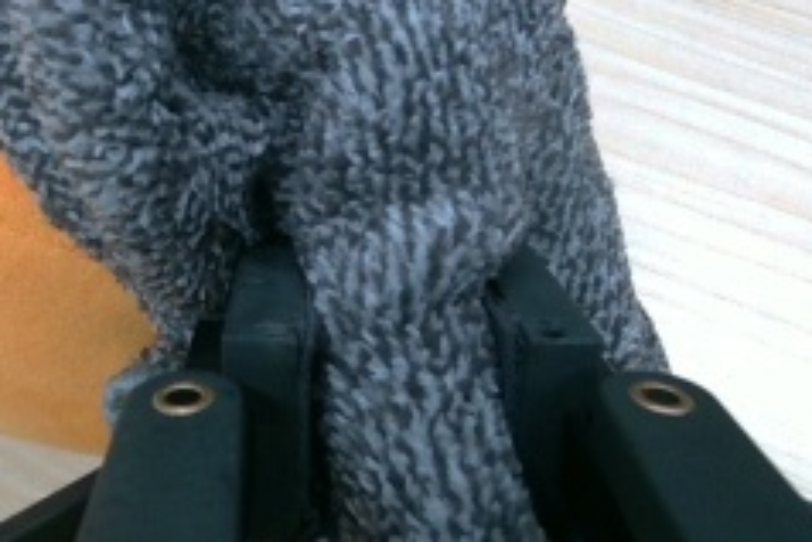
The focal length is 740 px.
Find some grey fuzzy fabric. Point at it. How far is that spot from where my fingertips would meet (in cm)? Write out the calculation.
Where the fingertips would meet: pixel (370, 288), depth ≈ 11.2 cm
Grey fuzzy fabric: pixel (257, 5), depth ≈ 7.9 cm
Forward = object depth - fingertip depth = 7.9 - 11.2 = -3.3 cm
Right of the fingertips ≈ -1.5 cm
Down from the fingertips ≈ -3.3 cm
Straight-line distance = √(forward² + right² + down²) = √((-3.3)² + (-1.5)² + (-3.3)²) = 4.9 cm
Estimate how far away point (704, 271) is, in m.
0.193
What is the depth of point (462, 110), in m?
0.079
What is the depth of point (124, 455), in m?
0.063
